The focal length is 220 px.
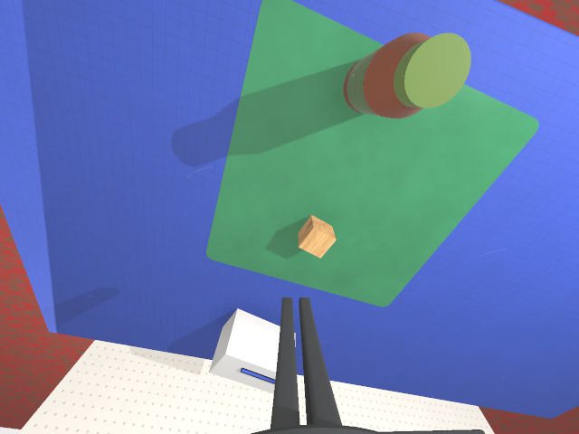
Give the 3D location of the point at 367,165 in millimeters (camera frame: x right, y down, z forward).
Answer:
(84, -55, 234)

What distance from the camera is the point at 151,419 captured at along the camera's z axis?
0.450 metres

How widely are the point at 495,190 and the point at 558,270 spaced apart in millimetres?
182

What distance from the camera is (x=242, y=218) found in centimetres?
26.7

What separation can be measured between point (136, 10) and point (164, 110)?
7.4 centimetres

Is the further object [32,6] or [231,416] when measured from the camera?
[231,416]

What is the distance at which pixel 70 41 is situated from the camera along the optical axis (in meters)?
0.187

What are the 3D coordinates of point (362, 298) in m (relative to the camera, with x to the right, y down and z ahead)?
(0.111, 0.125, 0.331)

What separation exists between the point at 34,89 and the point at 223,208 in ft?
0.665

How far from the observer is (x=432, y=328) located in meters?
0.363

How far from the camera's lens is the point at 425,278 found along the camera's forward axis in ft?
1.016

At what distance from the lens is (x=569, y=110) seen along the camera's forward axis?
20.7 cm

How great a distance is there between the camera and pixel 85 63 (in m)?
0.195

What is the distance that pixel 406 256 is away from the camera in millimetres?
291

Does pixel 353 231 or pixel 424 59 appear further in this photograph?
pixel 353 231

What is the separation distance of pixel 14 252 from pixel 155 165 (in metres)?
2.081
